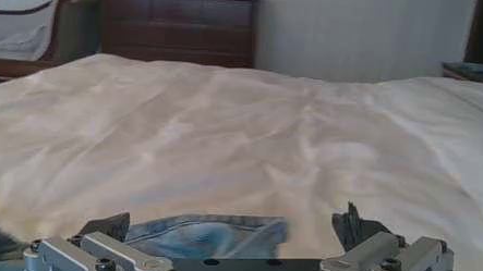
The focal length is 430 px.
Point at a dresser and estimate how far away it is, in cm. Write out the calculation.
Location: (149, 23)
Edge pixels: (99, 22), (256, 29)
Size in the image = √((256 - 99)² + (29 - 22)²) = 157 px
Physical size ≈ 114.4 cm
Distance = focal length × physical size / size in the image = 430 × 114.4 / 157 = 313.3 cm
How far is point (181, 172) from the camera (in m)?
0.65
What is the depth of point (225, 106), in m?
1.08
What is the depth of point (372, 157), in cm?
72.0
